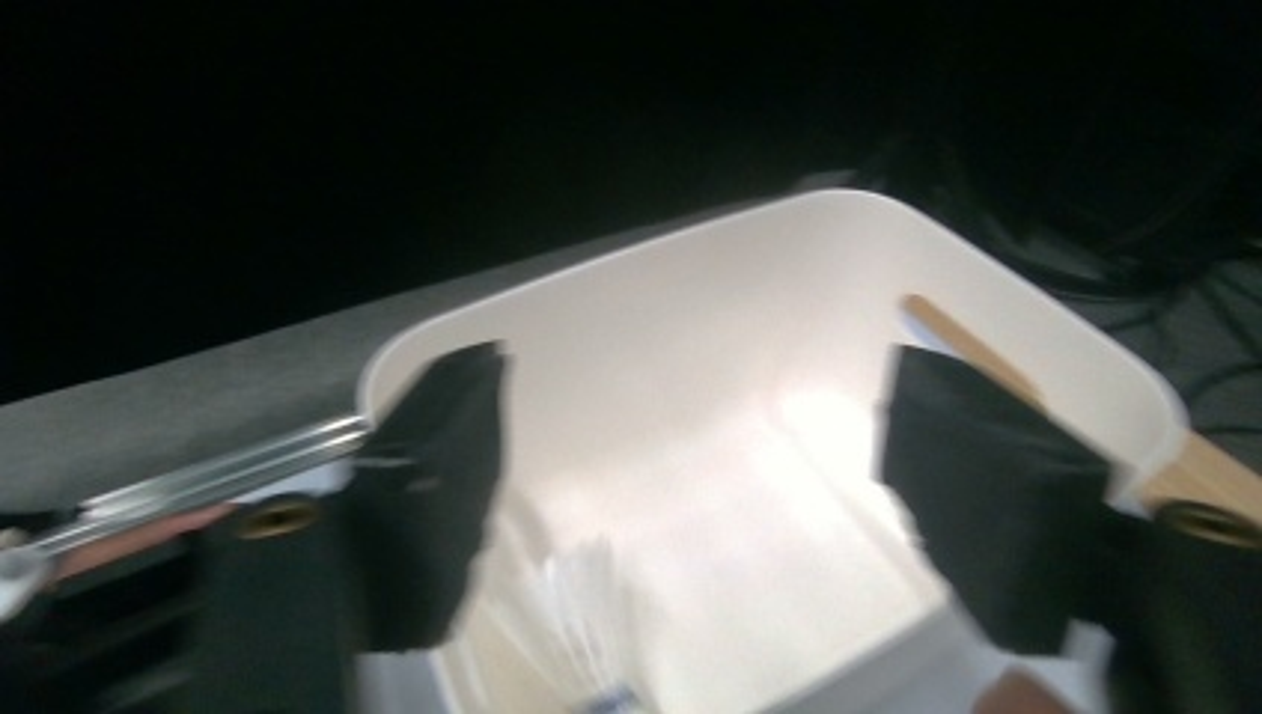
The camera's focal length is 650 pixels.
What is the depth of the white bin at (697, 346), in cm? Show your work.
Physical span ≈ 23.2 cm
Edge pixels: (630, 589), (923, 218)
Apparent span = √((923 - 630)² + (589 - 218)²) = 473 px
Distance from the camera = focal length · physical span / apparent span = 650 · 23.2 / 473 = 31.9 cm
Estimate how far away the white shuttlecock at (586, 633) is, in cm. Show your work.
Physical span ≈ 5.1 cm
Edge pixels: (524, 651), (628, 622)
Apparent span = √((628 - 524)² + (651 - 622)²) = 108 px
Distance from the camera = focal length · physical span / apparent span = 650 · 5.1 / 108 = 30.7 cm
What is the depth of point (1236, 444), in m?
1.15
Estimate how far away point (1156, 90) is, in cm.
112.9
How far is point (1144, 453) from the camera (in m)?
0.22
